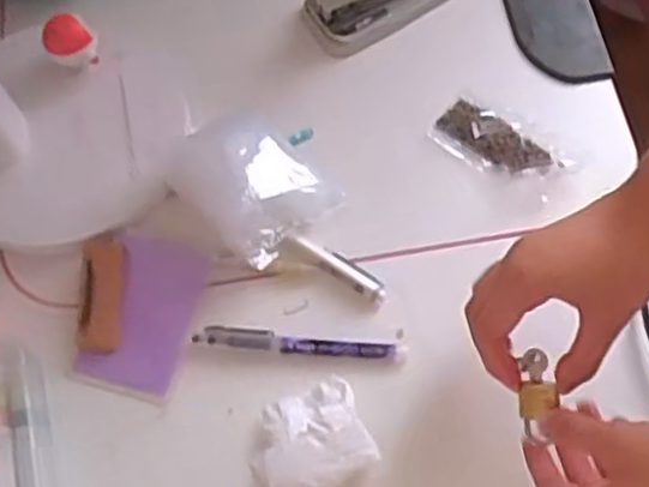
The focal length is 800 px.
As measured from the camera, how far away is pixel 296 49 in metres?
0.580

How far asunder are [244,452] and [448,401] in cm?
12.6

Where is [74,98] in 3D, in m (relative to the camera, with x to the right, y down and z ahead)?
(-0.171, -0.099, 0.559)

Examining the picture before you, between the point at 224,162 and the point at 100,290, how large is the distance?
4.39 inches

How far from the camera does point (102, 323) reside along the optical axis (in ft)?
1.654

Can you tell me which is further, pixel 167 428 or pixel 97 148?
pixel 97 148

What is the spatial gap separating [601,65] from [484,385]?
0.248 metres

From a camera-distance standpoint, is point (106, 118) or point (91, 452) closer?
point (91, 452)

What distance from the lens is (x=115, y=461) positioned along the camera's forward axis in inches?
18.64

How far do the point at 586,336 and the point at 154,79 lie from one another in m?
0.339

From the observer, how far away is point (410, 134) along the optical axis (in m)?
0.551

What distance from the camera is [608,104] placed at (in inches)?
21.79

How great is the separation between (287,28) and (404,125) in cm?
11.8

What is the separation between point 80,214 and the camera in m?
0.527

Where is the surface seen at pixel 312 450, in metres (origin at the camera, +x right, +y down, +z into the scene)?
(-0.007, 0.118, 0.458)

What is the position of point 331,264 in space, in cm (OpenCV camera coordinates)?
(0.5, 1.3, 51.4)

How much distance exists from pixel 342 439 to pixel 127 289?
16.7cm

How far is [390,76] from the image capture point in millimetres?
570

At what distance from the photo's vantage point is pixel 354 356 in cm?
49.0

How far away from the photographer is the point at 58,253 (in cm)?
53.1
